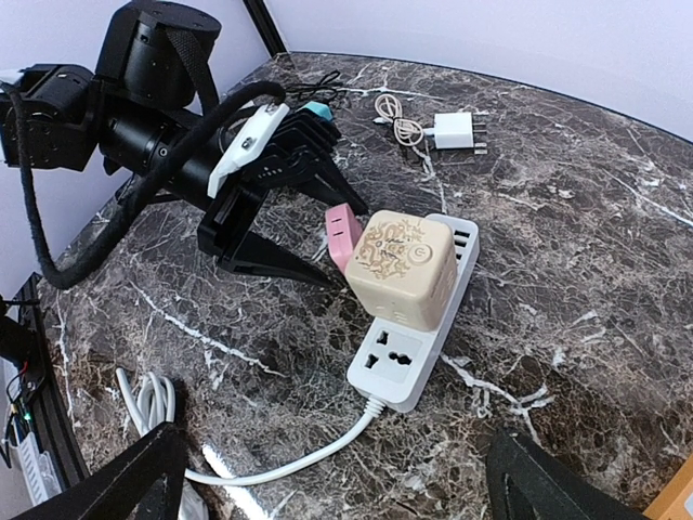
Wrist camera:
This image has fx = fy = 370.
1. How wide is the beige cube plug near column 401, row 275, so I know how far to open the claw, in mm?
~69 millimeters
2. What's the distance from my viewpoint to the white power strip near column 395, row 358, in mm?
~250 millimeters
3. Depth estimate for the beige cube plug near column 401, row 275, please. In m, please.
~0.212 meters
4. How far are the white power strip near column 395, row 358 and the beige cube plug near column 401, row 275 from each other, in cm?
~7.0 centimeters
